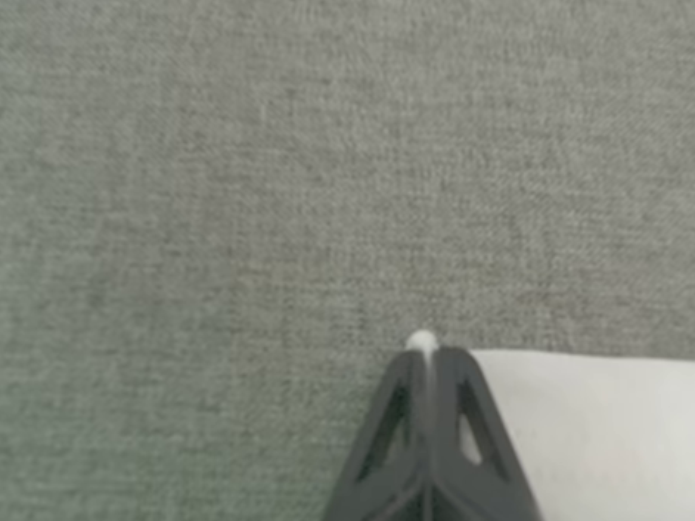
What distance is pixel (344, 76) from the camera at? approx. 117 mm
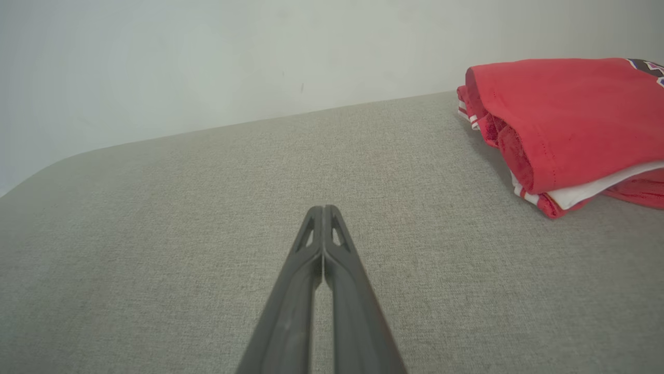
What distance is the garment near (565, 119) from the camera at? approx. 178 mm
